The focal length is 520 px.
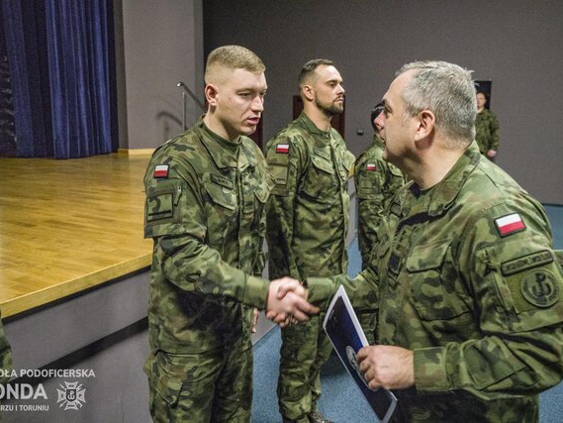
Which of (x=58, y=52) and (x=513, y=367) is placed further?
(x=58, y=52)

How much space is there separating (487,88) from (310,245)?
6058 millimetres

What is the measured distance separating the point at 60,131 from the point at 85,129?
1.06 feet

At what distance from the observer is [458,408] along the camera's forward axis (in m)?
1.11

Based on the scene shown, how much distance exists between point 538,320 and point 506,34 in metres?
7.35

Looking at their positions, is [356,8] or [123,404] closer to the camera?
[123,404]

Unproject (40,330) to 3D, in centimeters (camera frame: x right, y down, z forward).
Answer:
(-79, 39, 169)

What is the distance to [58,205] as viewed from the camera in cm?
337

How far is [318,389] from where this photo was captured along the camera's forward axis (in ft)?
7.91

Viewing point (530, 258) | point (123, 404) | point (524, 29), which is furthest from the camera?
point (524, 29)

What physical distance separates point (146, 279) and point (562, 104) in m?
6.86

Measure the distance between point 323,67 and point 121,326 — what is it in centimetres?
150

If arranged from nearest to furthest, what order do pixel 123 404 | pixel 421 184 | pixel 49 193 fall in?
1. pixel 421 184
2. pixel 123 404
3. pixel 49 193

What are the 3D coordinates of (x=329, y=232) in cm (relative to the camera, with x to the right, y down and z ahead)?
(23, 10, 240)

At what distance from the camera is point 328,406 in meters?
2.53

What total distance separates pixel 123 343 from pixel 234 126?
106 cm

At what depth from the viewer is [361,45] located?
26.8ft

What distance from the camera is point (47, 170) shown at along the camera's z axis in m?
5.16

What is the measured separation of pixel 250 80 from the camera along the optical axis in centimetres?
162

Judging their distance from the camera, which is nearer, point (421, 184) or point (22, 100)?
point (421, 184)

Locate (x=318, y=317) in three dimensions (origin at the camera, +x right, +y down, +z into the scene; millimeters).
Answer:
(165, 477, 2326)

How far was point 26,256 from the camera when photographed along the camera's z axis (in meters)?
2.17

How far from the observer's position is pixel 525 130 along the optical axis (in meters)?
7.36
